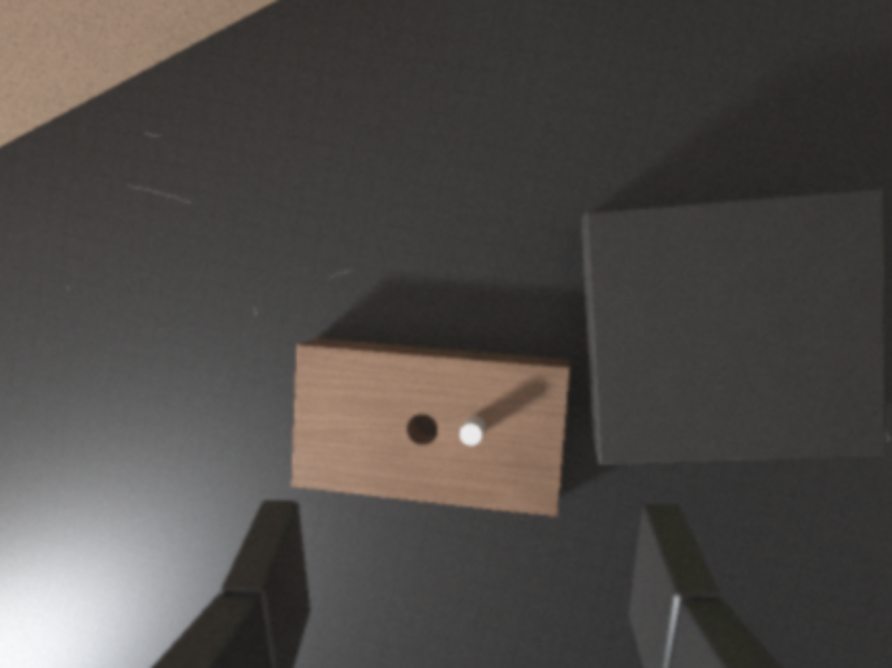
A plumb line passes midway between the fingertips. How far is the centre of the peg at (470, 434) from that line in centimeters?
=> 2 cm
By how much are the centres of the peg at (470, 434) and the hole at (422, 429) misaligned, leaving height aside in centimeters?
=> 2 cm
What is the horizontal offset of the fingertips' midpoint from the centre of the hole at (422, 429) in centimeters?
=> 4 cm
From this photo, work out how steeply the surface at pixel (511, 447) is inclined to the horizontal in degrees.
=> 0 deg
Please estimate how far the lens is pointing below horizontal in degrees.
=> 79 deg
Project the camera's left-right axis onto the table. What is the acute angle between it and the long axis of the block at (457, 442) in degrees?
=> 4 deg
